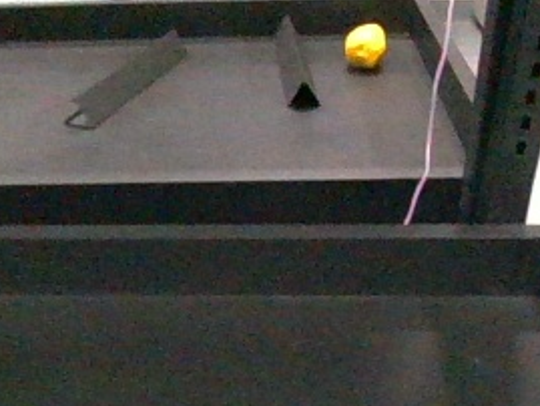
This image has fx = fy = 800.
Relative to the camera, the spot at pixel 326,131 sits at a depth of 116 cm.
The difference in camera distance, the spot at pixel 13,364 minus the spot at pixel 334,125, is -45 cm.
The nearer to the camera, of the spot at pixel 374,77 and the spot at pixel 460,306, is the spot at pixel 460,306.
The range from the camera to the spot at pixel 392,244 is 79 cm.
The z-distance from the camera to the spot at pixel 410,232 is 79 cm.
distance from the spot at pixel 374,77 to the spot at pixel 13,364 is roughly 83 cm
